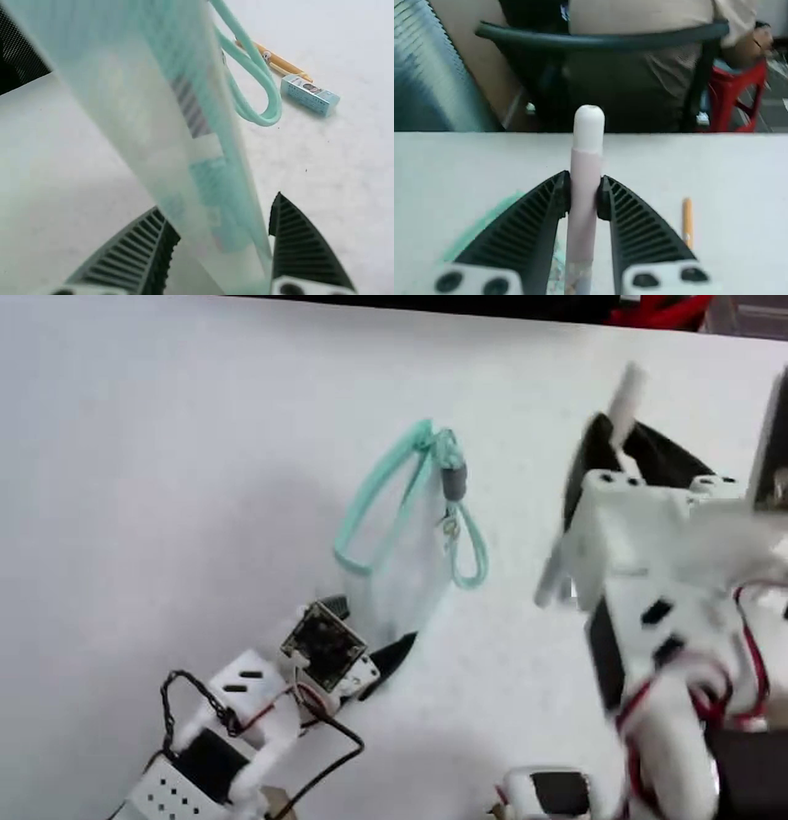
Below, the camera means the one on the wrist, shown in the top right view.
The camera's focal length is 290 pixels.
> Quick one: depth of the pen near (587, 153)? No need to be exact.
approx. 5in
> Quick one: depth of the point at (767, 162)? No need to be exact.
approx. 21in
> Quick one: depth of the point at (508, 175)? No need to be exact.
approx. 22in
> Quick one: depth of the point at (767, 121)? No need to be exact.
approx. 64in
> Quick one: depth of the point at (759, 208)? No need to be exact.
approx. 18in
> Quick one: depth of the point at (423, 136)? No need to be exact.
approx. 26in
